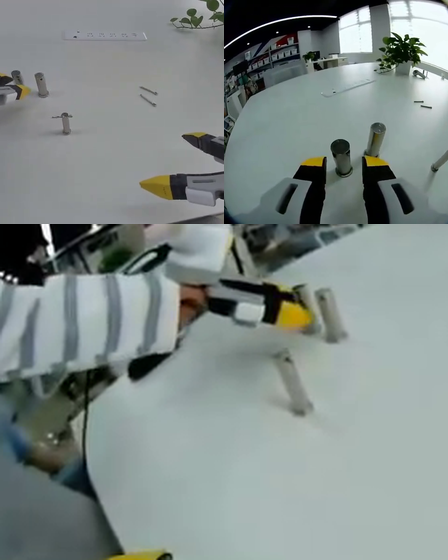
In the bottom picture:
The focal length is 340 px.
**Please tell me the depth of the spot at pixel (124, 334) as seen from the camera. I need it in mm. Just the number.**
380

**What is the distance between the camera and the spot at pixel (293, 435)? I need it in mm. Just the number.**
283

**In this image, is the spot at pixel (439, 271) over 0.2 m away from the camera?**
Yes.

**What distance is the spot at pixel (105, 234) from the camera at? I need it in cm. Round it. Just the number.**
492

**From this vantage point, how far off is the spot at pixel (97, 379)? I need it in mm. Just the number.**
3278

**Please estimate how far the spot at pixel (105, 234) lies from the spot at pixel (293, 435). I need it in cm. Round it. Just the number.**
571

